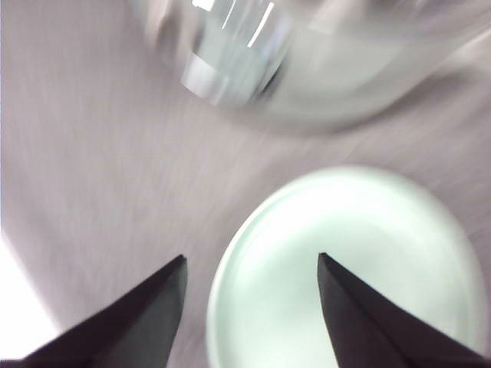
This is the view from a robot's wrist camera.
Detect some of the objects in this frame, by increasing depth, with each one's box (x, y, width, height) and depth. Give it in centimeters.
1. clear glass cup: [133, 0, 358, 126]; 17.6 cm
2. light green plate: [207, 167, 279, 201]; 25.6 cm

